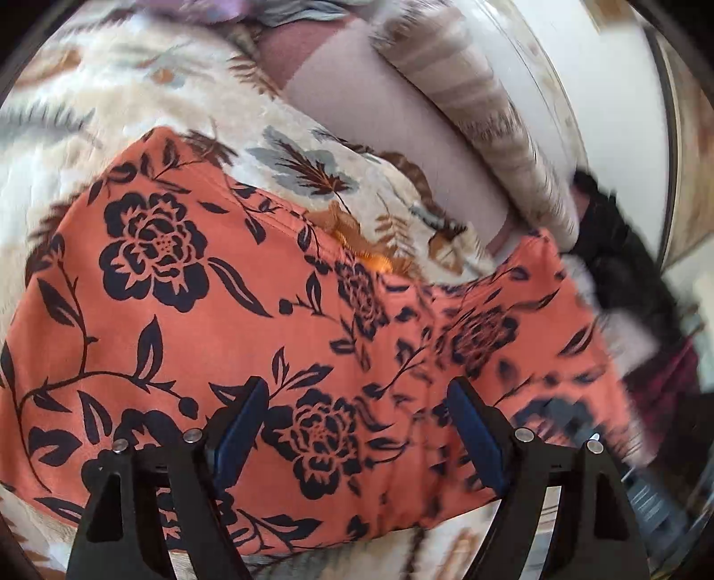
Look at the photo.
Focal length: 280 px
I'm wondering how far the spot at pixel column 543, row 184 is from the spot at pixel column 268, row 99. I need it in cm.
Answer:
54.7
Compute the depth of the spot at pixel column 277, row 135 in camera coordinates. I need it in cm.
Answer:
27.8
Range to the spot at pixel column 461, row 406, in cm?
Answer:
9.5
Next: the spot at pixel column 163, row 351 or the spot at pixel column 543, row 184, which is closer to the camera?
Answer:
spot at pixel column 163, row 351
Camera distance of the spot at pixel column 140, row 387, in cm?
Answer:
9.2
